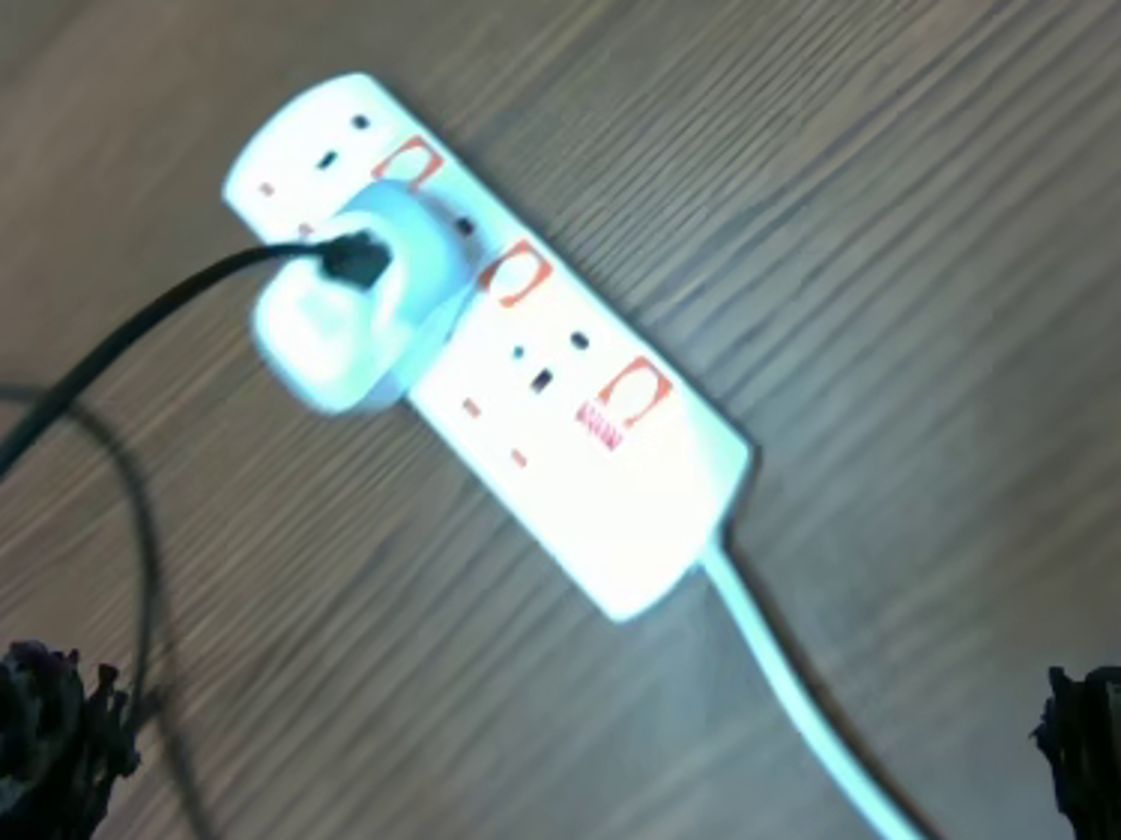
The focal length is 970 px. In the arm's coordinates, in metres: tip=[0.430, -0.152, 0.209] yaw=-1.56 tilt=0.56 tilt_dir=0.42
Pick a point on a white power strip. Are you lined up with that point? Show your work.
White power strip: at (605, 452)
Where the gripper would land: (771, 522)
Offset right in the picture ≈ -0.049 m
Offset up in the picture ≈ 0.022 m
Picture right, in the arm's axes = (cos(yaw), sin(yaw)) = (cos(-1.56), sin(-1.56)) = (0.011, -1.000)
Picture up, in the arm's axes = (-sin(yaw), cos(yaw)) = (1.000, 0.011)
Move = offset right * picture right + offset up * picture up = -0.049 * (0.011, -1.000) + 0.022 * (1.000, 0.011) = (0.021, 0.049) m
Target = tip + move = (0.430, -0.152) + (0.021, 0.049) = (0.451, -0.103) m
Length of the move = sqrt(0.021^2 + 0.049^2) = 0.053 m
Lined up (within 0.02 m)? 0.053 >= 0.02, so no
